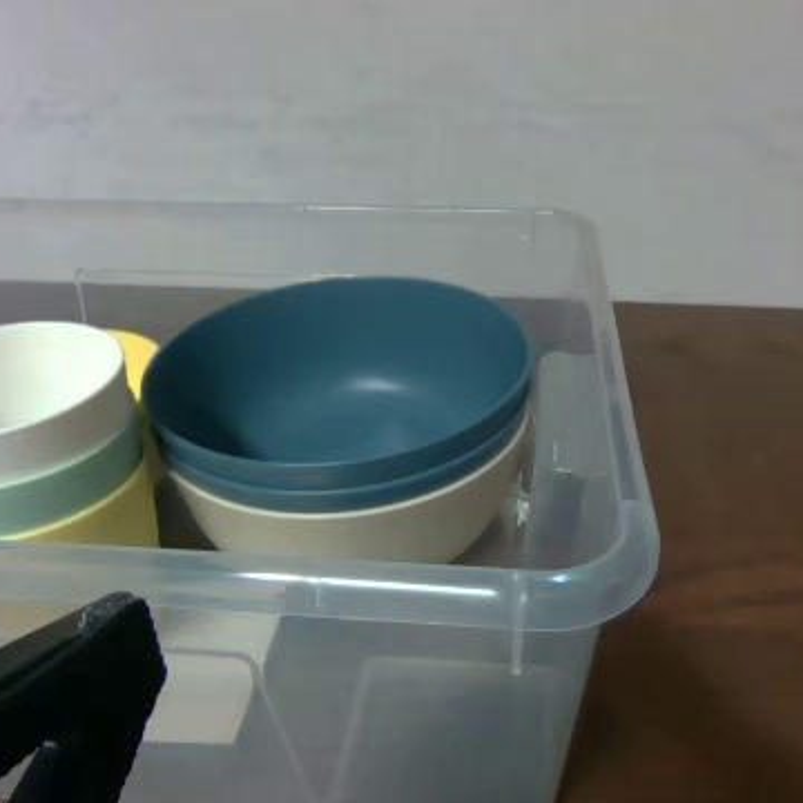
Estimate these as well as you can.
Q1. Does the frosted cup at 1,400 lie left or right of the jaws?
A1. left

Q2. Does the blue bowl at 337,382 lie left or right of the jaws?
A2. left

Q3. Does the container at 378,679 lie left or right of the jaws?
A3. left

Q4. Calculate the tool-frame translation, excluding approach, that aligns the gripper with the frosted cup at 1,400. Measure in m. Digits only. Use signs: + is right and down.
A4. -0.176, 0.035

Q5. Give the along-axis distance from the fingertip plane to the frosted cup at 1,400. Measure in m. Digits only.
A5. 0.159

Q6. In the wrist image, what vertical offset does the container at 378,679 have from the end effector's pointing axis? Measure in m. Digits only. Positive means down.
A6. 0.069

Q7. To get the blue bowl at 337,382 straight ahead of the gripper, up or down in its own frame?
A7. down

